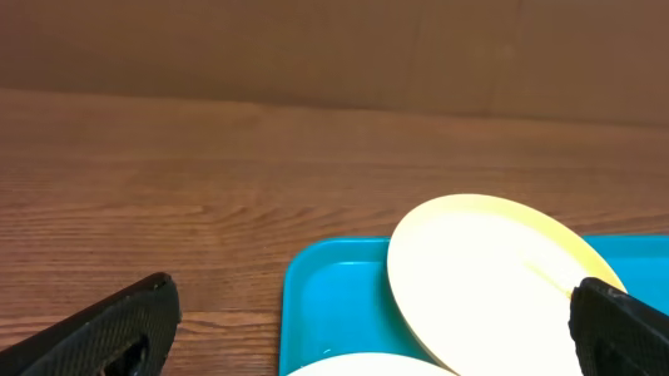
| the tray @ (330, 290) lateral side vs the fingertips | left |
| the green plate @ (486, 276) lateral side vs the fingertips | right |
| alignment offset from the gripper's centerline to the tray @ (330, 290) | 3.4 cm to the left / 16.0 cm down |
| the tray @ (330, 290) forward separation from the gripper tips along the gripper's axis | 16.2 cm |
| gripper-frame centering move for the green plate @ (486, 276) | 9.3 cm to the right / 16.8 cm down |
